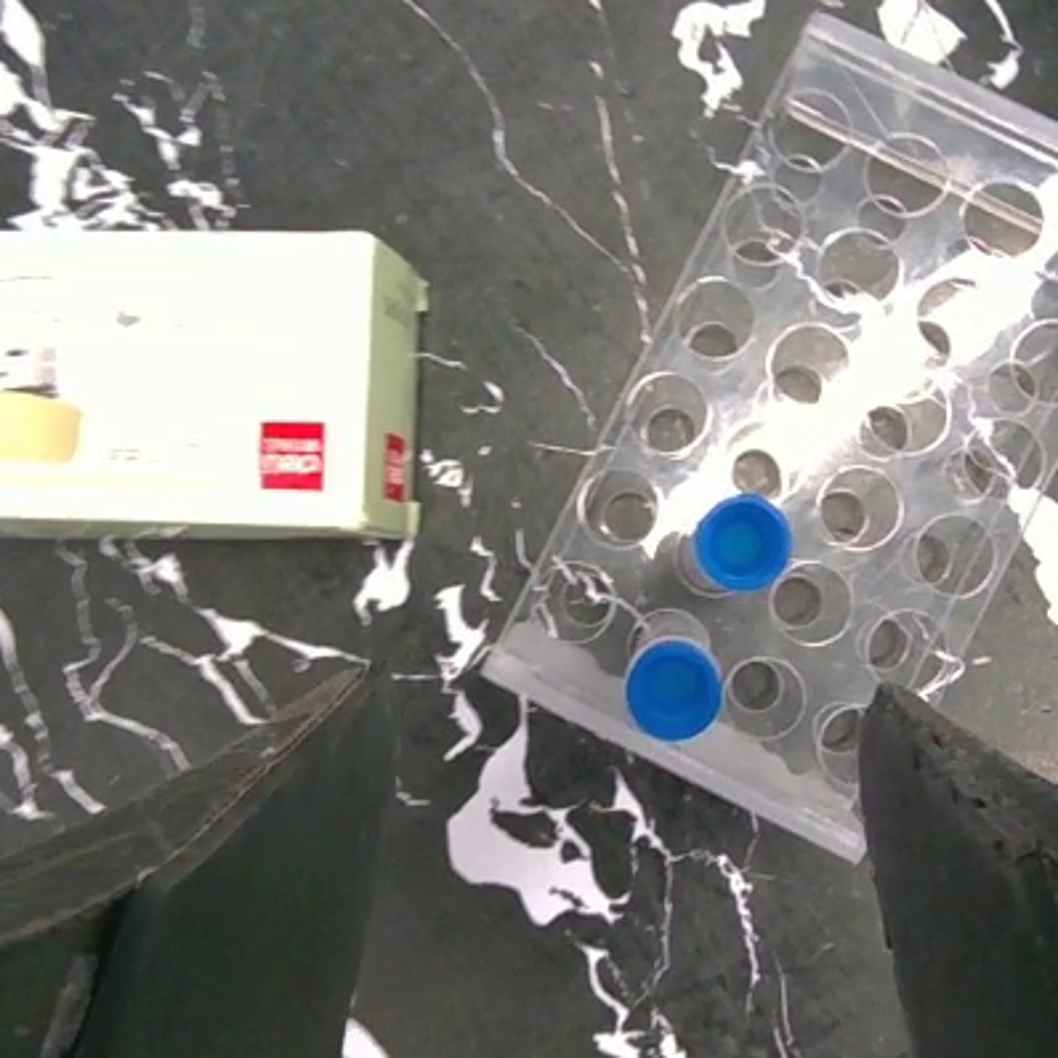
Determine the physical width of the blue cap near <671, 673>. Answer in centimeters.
1.3
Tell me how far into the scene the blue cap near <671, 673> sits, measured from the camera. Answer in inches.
6.0
